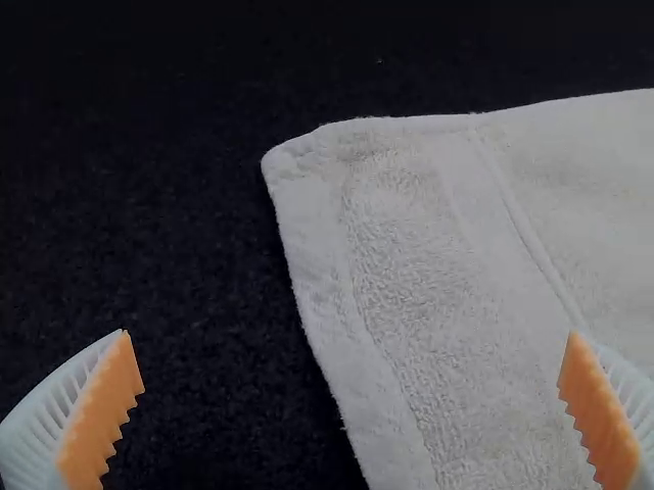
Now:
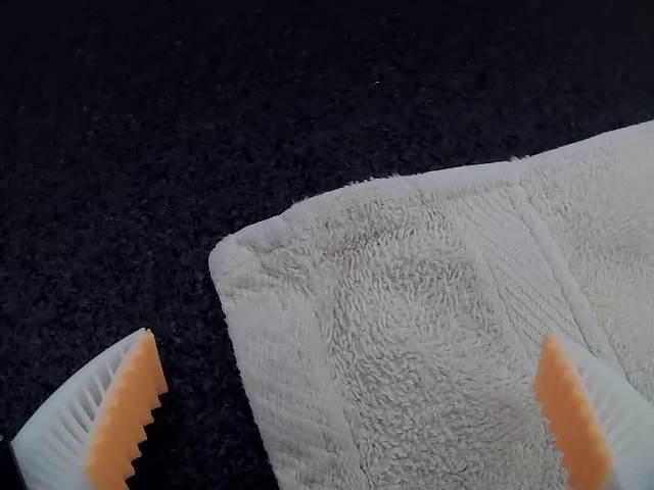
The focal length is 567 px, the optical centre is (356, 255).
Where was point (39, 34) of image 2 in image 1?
[128, 16]
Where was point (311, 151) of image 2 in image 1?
[330, 102]
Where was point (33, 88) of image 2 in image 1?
[128, 53]
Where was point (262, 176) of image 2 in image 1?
[297, 115]
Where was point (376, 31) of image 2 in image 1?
[379, 27]
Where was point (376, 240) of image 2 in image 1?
[372, 156]
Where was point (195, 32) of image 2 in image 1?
[250, 22]
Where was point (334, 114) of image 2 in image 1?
[347, 80]
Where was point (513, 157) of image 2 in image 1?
[472, 112]
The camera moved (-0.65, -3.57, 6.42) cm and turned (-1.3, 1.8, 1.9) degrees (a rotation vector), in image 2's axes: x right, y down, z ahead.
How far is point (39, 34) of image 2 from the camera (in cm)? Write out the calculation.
Same point in image 1: (128, 16)
Lens distortion: too large to triangulate
Depth ~ 15.0 cm
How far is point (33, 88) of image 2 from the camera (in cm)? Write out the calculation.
Same point in image 1: (128, 53)
Lens distortion: too large to triangulate
Depth ~ 13.9 cm
